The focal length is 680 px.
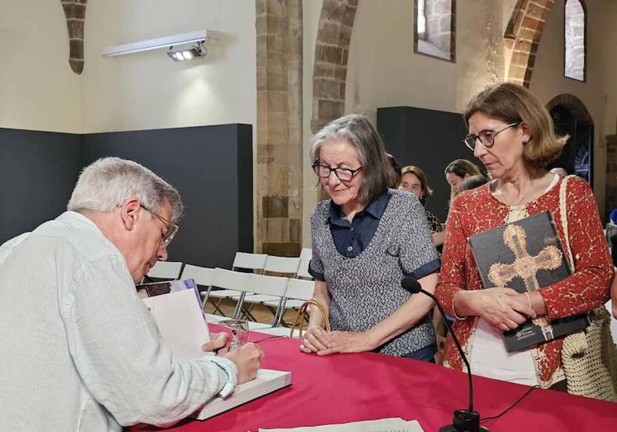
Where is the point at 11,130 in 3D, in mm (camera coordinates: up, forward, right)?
(1354, 10688, -4704)

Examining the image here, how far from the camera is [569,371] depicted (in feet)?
7.20

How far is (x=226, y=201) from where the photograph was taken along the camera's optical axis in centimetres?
921

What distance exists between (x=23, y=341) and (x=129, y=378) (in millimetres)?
236

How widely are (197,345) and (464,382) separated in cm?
83

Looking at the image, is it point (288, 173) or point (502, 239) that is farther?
point (288, 173)

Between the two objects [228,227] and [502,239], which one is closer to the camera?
[502,239]

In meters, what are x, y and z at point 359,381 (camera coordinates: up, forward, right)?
(-0.52, 2.10, 0.16)

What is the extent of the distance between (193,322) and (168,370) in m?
0.57

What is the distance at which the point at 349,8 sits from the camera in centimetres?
941

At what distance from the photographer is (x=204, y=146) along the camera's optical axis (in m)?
9.41

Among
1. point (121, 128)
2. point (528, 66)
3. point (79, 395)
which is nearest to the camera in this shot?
point (79, 395)

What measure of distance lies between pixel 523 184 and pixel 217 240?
23.8 feet

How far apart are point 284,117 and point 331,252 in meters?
6.63

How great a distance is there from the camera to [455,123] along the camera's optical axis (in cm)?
1080

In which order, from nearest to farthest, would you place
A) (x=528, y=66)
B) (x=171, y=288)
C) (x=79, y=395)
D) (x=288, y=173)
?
(x=79, y=395), (x=171, y=288), (x=288, y=173), (x=528, y=66)

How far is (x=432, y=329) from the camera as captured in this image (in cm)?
256

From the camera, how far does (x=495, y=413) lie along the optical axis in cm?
180

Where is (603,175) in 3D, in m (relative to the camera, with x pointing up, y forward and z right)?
(1.02, 16.83, 7.36)

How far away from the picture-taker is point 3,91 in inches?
426

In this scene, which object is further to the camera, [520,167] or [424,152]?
[424,152]

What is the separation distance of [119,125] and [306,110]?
3.75 meters

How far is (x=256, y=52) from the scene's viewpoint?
902cm
